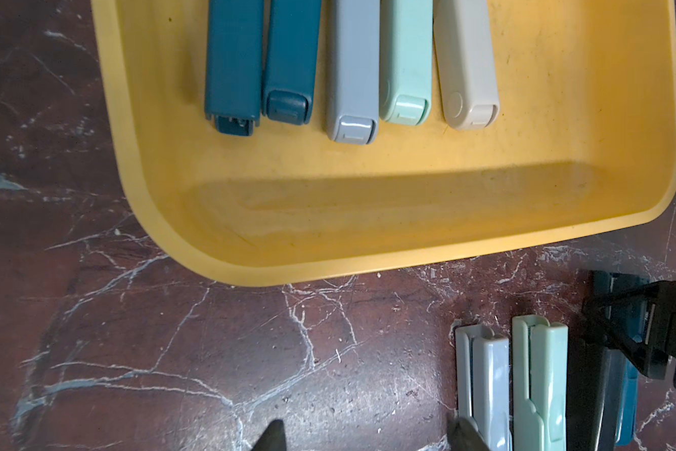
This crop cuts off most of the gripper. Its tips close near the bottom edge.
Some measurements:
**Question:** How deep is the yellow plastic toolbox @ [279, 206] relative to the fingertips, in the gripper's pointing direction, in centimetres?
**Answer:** The yellow plastic toolbox @ [279, 206]: 13.7 cm.

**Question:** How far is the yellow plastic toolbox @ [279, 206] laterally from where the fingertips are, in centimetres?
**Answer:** Should be 5.5 cm left.

